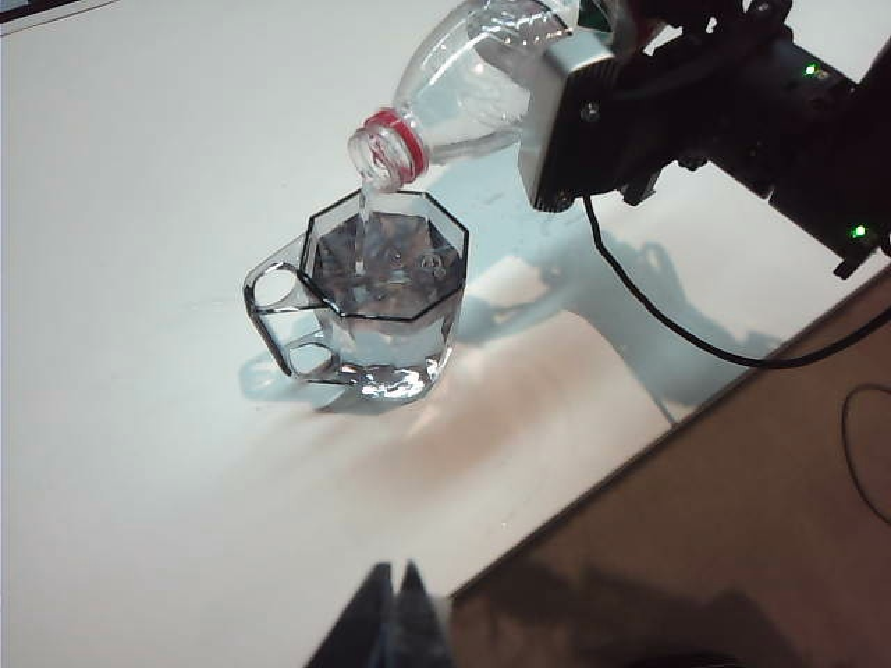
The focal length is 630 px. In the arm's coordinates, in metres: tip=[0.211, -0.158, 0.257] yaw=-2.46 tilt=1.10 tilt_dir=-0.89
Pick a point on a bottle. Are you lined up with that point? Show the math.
Bottle: pixel (462, 93)
Where the gripper would land, going straight down: below the image
Error right in the image ≈ 0.009 m
Error up in the image ≈ 0.214 m
Image right, in the arm's axes = (cos(yaw), sin(yaw)) = (cos(-2.46), sin(-2.46)) = (-0.777, -0.630)
Image up, in the arm's axes = (-sin(yaw), cos(yaw)) = (0.630, -0.777)
Move = error right × image right + error up × image up = 0.009 × (-0.777, -0.630) + 0.214 × (0.630, -0.777) = (0.128, -0.172) m
Target = tip + move = (0.211, -0.158) + (0.128, -0.172) = (0.339, -0.330) m
Distance to move = √(0.128² + (-0.172)²) = 0.214 m
Lined up (within 0.02 m)? 0.214 ≥ 0.02, so no
